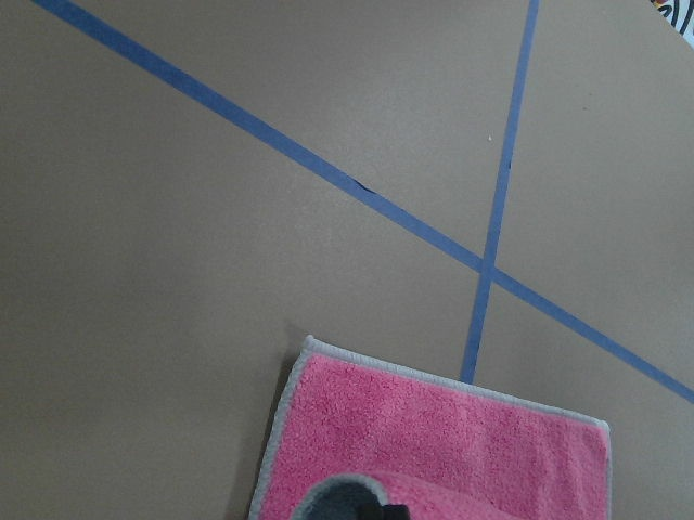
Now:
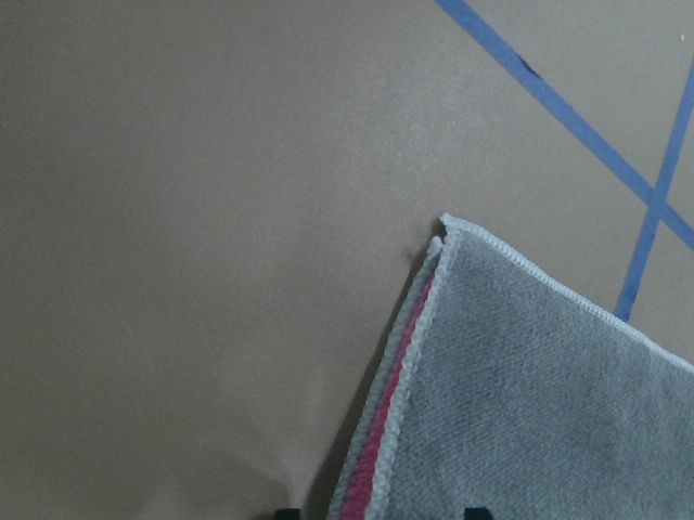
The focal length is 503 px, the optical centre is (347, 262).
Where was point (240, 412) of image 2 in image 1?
[158, 495]
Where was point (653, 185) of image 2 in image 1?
[481, 256]
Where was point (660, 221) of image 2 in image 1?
[492, 283]
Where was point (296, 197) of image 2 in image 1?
[186, 320]
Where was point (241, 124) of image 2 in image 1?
[136, 273]
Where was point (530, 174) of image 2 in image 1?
[376, 267]
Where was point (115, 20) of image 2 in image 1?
[31, 215]
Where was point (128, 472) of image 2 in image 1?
out of view
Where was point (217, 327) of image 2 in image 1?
[132, 432]
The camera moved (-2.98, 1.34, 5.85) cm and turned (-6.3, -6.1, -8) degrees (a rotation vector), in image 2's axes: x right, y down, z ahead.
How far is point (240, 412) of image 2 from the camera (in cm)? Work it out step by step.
In image 1: (158, 495)
Lens distortion: small
With the camera's turn undone = (158, 495) rotated by (6.3, 6.1, 8) degrees = (199, 402)
Parallax in x = 199 - 240 = -41 px
Pixels from centre = 199 - 347 = -148 px
Depth = (focal length * move right - pixels from centre * move ahead) / parallax = (503 * (-2.98) - (-148) * 5.85) / (-41) = (-1498.94 - (-865.8)) / (-41) = -633.14 / (-41) = 15.4 cm
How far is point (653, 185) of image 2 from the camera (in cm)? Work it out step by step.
In image 1: (481, 256)
Lens distortion: small
With the camera's turn undone = (481, 256) rotated by (6.3, 6.1, 8) degrees = (544, 223)
Parallax in x = 544 - 653 = -109 px
Pixels from centre = 544 - 347 = 197 px
Depth = (focal length * move right - pixels from centre * move ahead) / parallax = (503 * (-2.98) - 197 * 5.85) / (-109) = (-1498.94 - 1152.45) / (-109) = -2651.39 / (-109) = 24.3 cm
